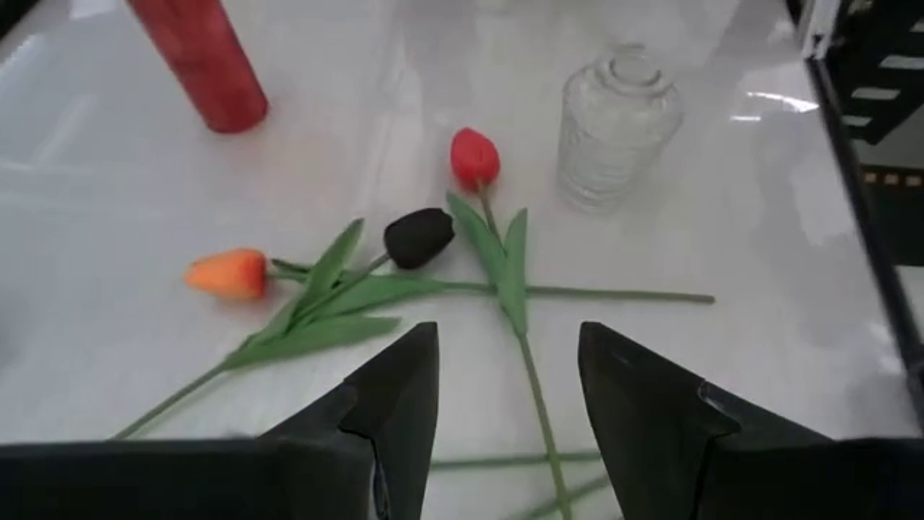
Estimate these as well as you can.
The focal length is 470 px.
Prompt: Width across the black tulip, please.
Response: Somewhere near 1.7 in.

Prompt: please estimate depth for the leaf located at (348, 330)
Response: Roughly 10.8 in.

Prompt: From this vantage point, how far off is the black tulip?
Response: Somewhere near 11.2 in.

